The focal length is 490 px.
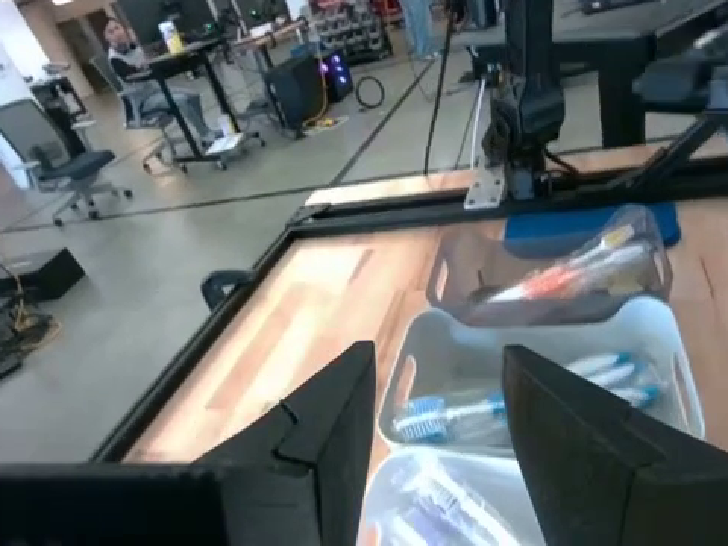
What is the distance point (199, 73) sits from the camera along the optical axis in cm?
423.6

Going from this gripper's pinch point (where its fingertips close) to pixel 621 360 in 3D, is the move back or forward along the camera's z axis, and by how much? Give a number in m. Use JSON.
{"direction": "forward", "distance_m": 0.251}

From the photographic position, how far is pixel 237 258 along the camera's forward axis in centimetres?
279.2

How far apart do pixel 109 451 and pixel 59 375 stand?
7.304 feet

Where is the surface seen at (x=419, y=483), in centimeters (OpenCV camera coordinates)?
(3.3, 12.3, 28.4)

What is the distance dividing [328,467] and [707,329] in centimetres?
45.1

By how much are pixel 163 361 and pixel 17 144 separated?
2839 mm

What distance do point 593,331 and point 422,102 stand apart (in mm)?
4051

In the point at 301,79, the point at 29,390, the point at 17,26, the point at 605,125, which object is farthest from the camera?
the point at 17,26

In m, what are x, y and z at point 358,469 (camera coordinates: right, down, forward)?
(-0.001, 0.034, 0.085)

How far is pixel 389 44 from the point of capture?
16.505 ft

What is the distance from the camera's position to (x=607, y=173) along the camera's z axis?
0.633m

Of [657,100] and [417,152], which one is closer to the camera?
[657,100]

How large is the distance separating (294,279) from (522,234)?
30.8 centimetres

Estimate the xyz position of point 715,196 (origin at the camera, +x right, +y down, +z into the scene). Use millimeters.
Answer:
(414, -90, 550)

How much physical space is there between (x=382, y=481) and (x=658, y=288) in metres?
0.270

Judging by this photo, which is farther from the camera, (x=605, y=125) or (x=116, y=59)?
(x=116, y=59)

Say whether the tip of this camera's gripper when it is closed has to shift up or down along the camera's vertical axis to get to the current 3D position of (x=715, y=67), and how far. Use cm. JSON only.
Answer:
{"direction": "up", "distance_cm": 15.9}

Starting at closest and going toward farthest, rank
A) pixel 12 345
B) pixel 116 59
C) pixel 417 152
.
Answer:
pixel 12 345
pixel 417 152
pixel 116 59

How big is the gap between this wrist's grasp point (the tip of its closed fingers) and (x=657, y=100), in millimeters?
329

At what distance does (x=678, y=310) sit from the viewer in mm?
429

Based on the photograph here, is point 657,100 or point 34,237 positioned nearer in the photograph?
point 657,100

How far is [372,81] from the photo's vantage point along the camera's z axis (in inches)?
192.11

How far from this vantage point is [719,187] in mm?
546

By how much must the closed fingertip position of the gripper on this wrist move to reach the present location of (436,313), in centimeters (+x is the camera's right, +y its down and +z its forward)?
(4.4, 1.4, 30.0)

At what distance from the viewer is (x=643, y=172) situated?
56.9cm

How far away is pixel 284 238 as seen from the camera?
767 mm
